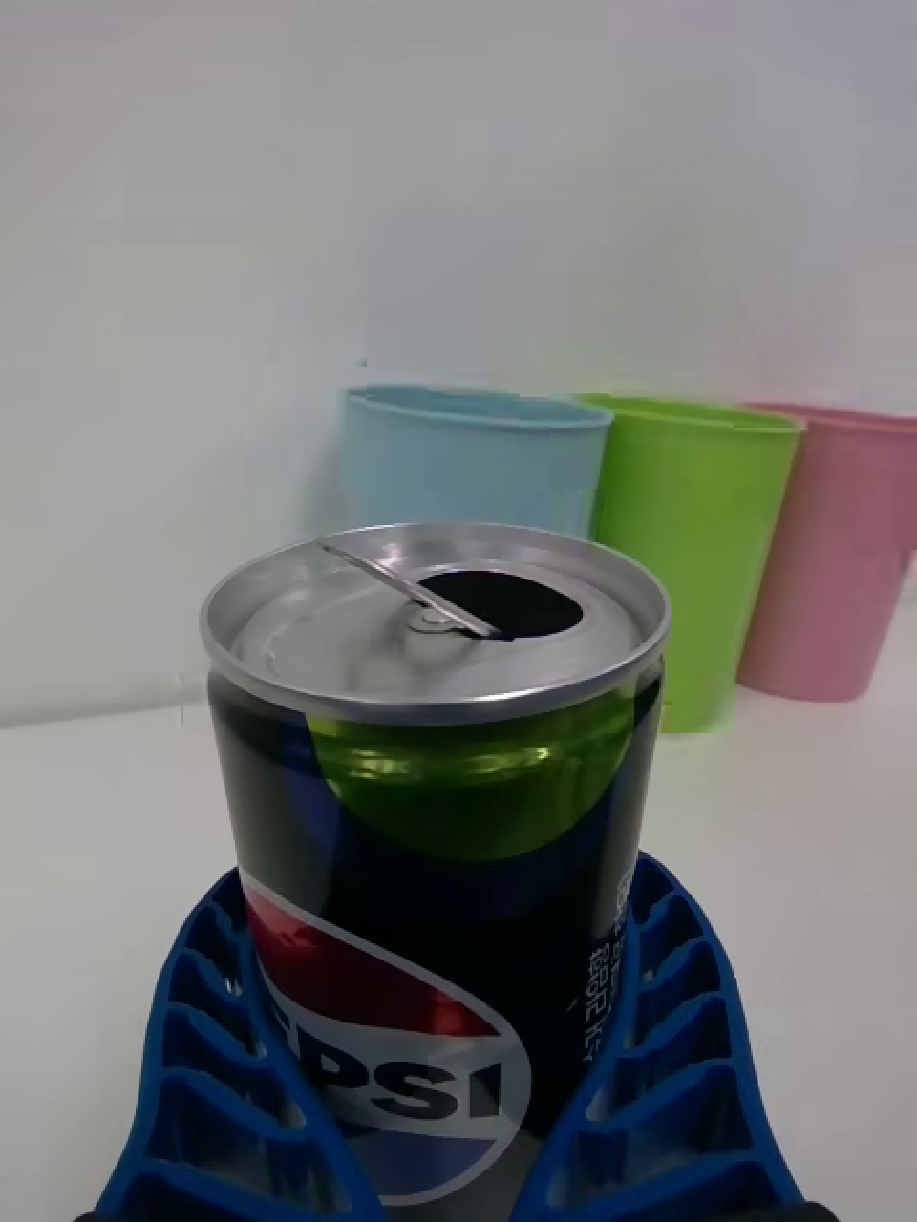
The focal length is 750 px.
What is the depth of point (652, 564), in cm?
50.5
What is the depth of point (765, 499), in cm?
49.9
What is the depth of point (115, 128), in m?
0.401
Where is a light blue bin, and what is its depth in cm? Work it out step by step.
Pixel: (392, 451)
Edges: (345, 453), (601, 466)
Apparent size = √((601 - 345)² + (466 - 453)²) = 256 px
Actual size ≈ 14.9 cm
Distance from the camera = focal length · actual size / apparent size = 750 · 14.9 / 256 = 43.7 cm
